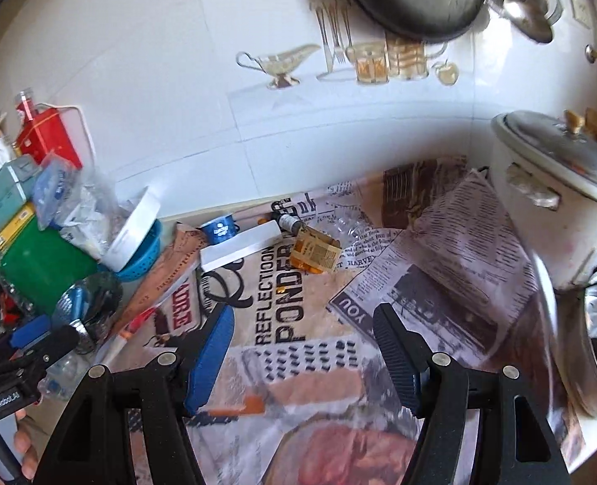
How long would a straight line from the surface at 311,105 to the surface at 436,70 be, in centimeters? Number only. 21.8
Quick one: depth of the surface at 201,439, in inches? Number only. 8.7
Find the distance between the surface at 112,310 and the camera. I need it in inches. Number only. 13.2
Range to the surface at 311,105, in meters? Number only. 0.361
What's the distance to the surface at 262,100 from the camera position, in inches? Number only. 14.0
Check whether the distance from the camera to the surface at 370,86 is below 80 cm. yes
